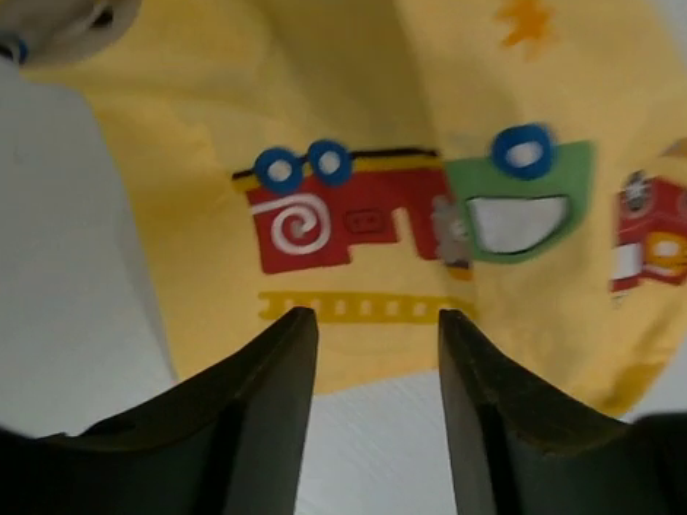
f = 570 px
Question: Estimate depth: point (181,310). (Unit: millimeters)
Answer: 225 millimeters

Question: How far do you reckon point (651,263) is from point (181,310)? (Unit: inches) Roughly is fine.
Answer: 8 inches

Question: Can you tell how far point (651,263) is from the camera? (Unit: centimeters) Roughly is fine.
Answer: 26 centimeters

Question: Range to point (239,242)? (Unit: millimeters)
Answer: 222 millimeters

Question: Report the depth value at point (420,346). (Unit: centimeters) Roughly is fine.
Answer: 24 centimeters

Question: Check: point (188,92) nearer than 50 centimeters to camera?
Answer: yep

